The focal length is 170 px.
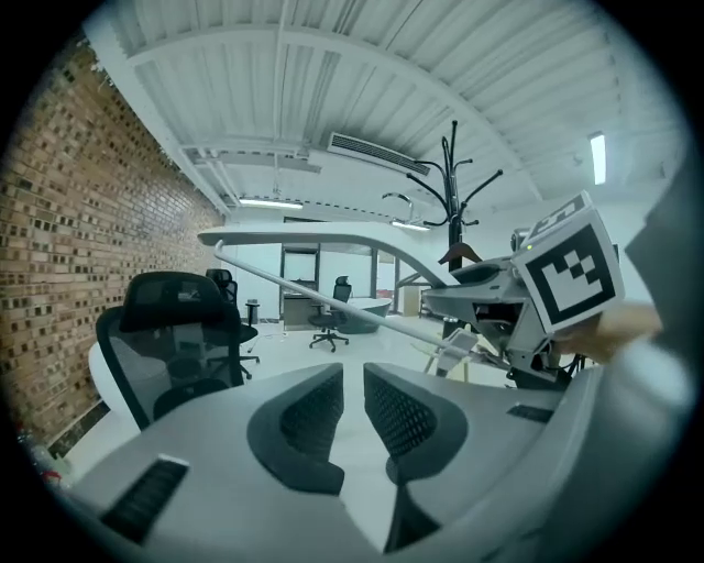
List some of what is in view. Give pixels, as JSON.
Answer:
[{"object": "hanger", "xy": [460, 253]}]

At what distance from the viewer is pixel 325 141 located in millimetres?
2761

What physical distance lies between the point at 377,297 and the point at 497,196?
610.6cm

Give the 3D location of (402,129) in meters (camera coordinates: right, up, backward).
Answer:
(0.878, 2.674, -2.359)

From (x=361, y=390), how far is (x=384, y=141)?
4.43m

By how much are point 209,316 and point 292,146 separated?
328.3cm

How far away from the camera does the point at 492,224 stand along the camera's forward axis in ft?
15.90

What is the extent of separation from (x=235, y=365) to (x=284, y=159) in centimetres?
408.0

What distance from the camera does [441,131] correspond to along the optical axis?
224.1cm

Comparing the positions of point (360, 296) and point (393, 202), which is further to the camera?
point (360, 296)

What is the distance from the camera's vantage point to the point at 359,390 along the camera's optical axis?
2.22 metres

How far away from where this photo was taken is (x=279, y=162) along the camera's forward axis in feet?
10.36

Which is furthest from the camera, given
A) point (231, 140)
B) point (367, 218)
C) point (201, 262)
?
point (367, 218)

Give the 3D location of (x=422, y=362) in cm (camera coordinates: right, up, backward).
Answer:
(146.2, -178.3, -314.2)

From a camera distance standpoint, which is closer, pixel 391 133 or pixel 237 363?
pixel 237 363

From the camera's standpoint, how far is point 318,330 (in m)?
5.16

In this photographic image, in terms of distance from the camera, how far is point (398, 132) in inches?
96.49

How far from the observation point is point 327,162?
282.4 cm
